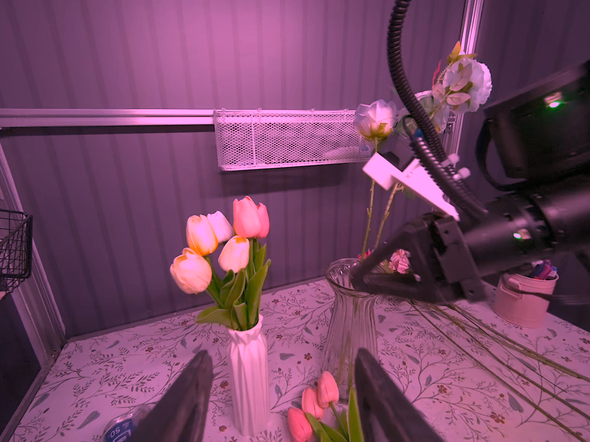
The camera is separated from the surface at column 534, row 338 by 57.2 centimetres.
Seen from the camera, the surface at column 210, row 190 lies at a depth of 60.3 centimetres.
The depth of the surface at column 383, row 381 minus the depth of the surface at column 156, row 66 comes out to -41.3 centimetres.
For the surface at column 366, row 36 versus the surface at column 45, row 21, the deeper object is the surface at column 366, row 36.
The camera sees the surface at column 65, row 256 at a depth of 51.8 centimetres.
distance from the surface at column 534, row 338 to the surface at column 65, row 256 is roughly 104.3 centimetres
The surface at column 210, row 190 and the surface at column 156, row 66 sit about 26.3 centimetres from each other.
